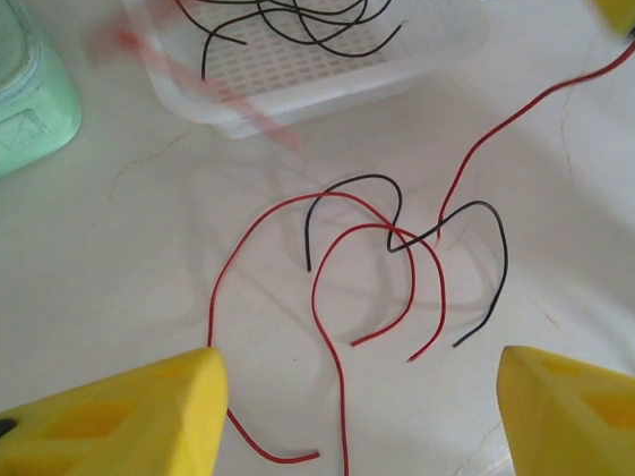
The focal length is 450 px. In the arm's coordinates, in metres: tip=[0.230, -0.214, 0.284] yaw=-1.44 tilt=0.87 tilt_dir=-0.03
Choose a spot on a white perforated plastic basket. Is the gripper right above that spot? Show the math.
White perforated plastic basket: at (305, 94)
Spot straight below the gripper: (297, 388)
Error right in the image ≈ -0.008 m
Error up in the image ≈ 0.186 m
Image right, in the arm's axes = (cos(yaw), sin(yaw)) = (cos(-1.44), sin(-1.44)) = (0.130, -0.991)
Image up, in the arm's axes = (-sin(yaw), cos(yaw)) = (0.991, 0.130)
Move = error right * image right + error up * image up = -0.008 * (0.130, -0.991) + 0.186 * (0.991, 0.130) = (0.183, 0.032) m
Target = tip + move = (0.230, -0.214) + (0.183, 0.032) = (0.413, -0.182) m
Length of the move = sqrt(0.183^2 + 0.032^2) = 0.186 m
Lined up (within 0.02 m)? 0.186 >= 0.02, so no
